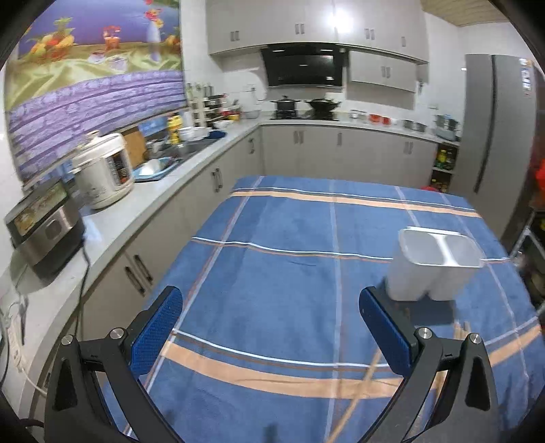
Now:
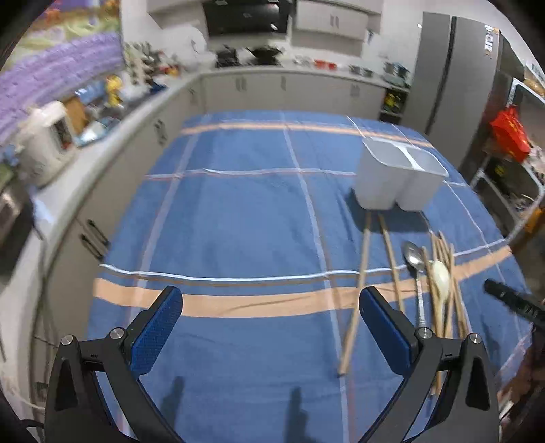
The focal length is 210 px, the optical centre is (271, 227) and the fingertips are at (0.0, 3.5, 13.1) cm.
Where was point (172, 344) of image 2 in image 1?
[187, 392]
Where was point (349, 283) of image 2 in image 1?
[356, 375]
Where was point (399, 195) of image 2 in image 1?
[428, 289]
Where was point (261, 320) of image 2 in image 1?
[268, 394]
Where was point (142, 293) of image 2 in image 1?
[169, 345]
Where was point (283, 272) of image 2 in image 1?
[298, 357]
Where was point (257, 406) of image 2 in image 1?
out of view
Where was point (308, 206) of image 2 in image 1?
[337, 294]
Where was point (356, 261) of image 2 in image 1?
[369, 356]
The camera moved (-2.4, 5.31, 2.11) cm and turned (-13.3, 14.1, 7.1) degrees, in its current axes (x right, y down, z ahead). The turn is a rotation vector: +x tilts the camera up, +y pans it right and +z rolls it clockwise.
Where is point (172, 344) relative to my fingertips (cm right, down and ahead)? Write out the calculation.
Same point in image 1: (187, 392)
Lens distortion: significant, but it mostly cancels in the depth
With the camera's turn undone = (187, 392) rotated by (13.3, -14.1, -7.1) degrees = (157, 349)
Disparity in x = 157 - 172 = -15 px
Pixels from centre = 157 - 271 = -114 px
Depth = (focal length * move right - pixels from centre * move ahead) / disparity = (210 * (-2.4) - (-114) * 2.11) / (-15) = (-504 - (-240.54)) / (-15) = -263.46 / (-15) = 17.6 cm
Right of the camera: about -10.4 cm
Down from the camera: about 12.2 cm
Offset = (right, down, depth) - fingertips = (-10.4, 12.2, 17.6) - (0.0, 3.5, 13.1) = (-10.4, 8.7, 4.5) cm
Is that point where the fingertips would close? no
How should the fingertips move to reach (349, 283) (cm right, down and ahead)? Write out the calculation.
Same point in image 1: (356, 375)
Lens distortion: too large to triangulate
Estimated depth: about 23.1 cm
Right of the camera: about 9.3 cm
Down from the camera: about 6.6 cm
Offset = (right, down, depth) - fingertips = (9.3, 6.6, 23.1) - (0.0, 3.5, 13.1) = (9.3, 3.1, 10.0) cm
Is that point where the fingertips would close? no
